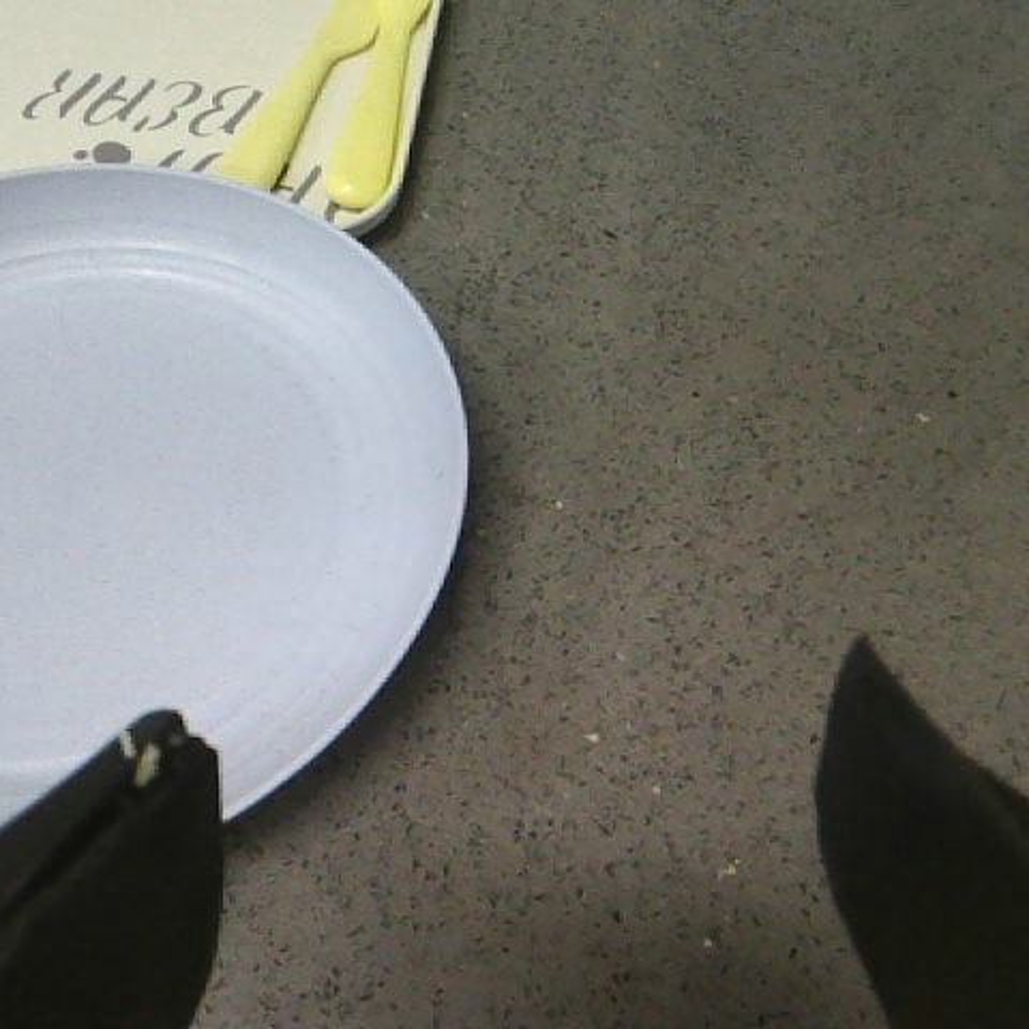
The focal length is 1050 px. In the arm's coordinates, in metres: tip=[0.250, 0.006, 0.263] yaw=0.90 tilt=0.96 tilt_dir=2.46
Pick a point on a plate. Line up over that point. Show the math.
Plate: at (142, 451)
Going straight down, the gripper lands at: (506, 1008)
Offset right in the picture ≈ -0.106 m
Offset up in the picture ≈ 0.148 m
Picture right, in the arm's axes = (cos(yaw), sin(yaw)) = (cos(0.90), sin(0.90)) = (0.622, 0.783)
Picture up, in the arm's axes = (-sin(yaw), cos(yaw)) = (-0.783, 0.622)
Move = offset right · picture right + offset up · picture up = -0.106 · (0.622, 0.783) + 0.148 · (-0.783, 0.622) = (-0.182, 0.009) m
Target = tip + move = (0.250, 0.006) + (-0.182, 0.009) = (0.068, 0.015) m
Length of the move = √((-0.182)² + 0.009²) = 0.182 m
Lined up to begin with (within 0.02 m)? 0.182 ≥ 0.02, so no
